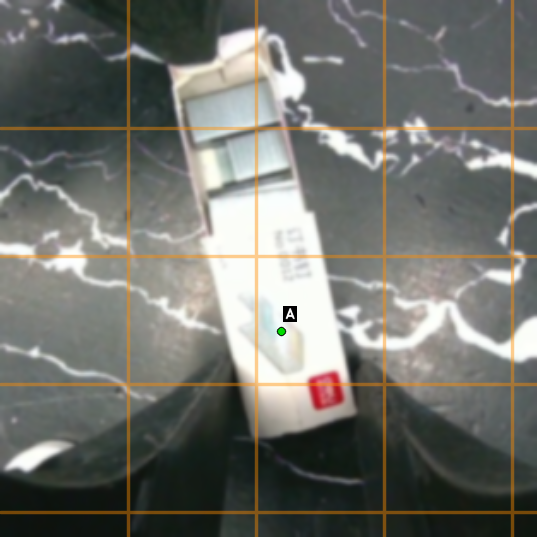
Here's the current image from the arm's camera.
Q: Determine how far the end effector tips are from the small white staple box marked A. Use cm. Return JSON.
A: {"answer_cm": 1.8}
